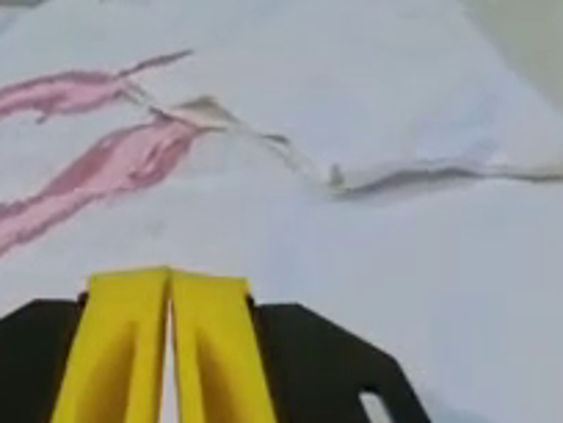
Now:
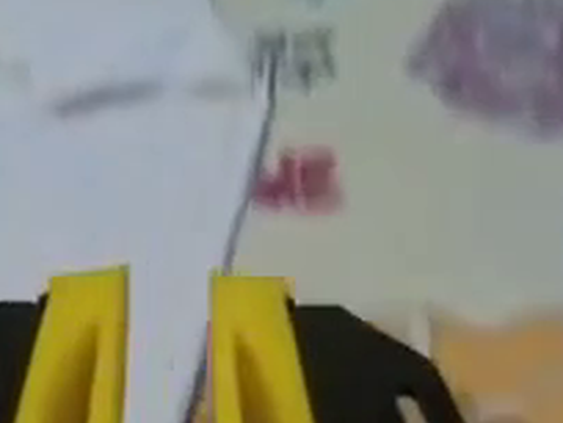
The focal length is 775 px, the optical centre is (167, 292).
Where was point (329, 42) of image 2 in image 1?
out of view
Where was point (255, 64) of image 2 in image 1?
out of view
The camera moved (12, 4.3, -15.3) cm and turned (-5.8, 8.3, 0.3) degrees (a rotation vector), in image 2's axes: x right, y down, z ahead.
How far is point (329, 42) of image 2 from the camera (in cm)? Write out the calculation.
Same point in image 1: out of view, so can't triangulate
Estimated depth ≈ 57.9 cm
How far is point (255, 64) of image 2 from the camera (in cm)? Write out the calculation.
Same point in image 1: out of view, so can't triangulate
Estimated depth ≈ 57.8 cm
